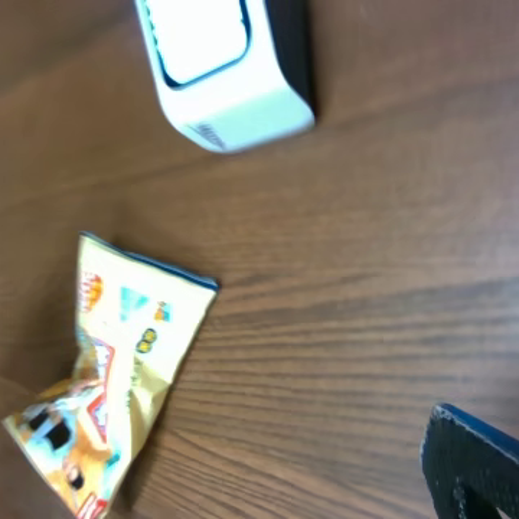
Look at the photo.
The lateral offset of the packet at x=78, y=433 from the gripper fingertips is 9.5 cm to the left.
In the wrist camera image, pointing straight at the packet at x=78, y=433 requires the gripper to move down.
